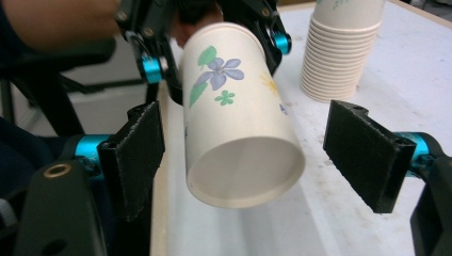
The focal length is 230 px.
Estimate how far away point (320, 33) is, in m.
0.249
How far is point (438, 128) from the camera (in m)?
0.253
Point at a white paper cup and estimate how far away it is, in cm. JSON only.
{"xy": [243, 155], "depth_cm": 9.2}
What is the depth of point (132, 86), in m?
1.489
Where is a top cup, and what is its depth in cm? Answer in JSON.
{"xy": [341, 14], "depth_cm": 22.5}
